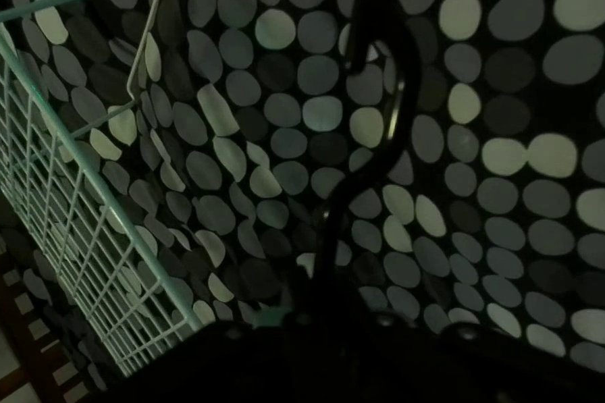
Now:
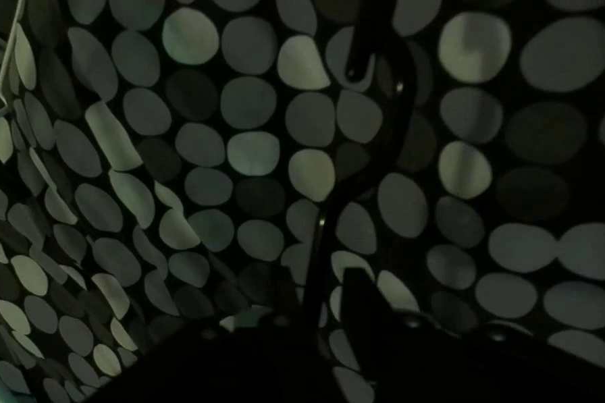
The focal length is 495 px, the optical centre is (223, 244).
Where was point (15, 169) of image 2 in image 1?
[138, 150]
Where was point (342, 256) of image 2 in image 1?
[390, 189]
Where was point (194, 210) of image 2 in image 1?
[278, 162]
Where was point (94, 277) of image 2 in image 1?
[196, 234]
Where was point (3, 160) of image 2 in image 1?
[129, 143]
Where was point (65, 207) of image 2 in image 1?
[176, 177]
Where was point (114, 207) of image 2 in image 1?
[215, 168]
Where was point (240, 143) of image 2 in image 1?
[312, 106]
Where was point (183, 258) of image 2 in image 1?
[269, 206]
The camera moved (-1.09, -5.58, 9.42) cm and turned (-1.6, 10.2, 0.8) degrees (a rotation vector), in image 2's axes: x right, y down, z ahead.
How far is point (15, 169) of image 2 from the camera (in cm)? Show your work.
Same point in image 1: (138, 150)
Lens distortion: small
Corrected for the turn = (138, 150) rotated by (1.6, -10.2, -0.8) degrees = (41, 132)
Disparity in y = 132 - 169 = -37 px
Pixels from centre = 132 - 244 = -112 px
Depth = (focal length * move down - pixels from centre * move ahead) / disparity = (495 * (-5.58) - (-112) * 9.42) / (-37) = (-2762.1 - (-1055.04)) / (-37) = -1707.06 / (-37) = 46.1 cm
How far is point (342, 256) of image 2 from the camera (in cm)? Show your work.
Same point in image 1: (390, 189)
Lens distortion: small
Corrected for the turn = (390, 189) rotated by (1.6, -10.2, -0.8) degrees = (296, 176)
Disparity in y = 176 - 256 = -80 px
Pixels from centre = 176 - 244 = -68 px
Depth = (focal length * move down - pixels from centre * move ahead) / disparity = (495 * (-5.58) - (-68) * 9.42) / (-80) = (-2762.1 - (-640.56)) / (-80) = -2121.54 / (-80) = 26.5 cm
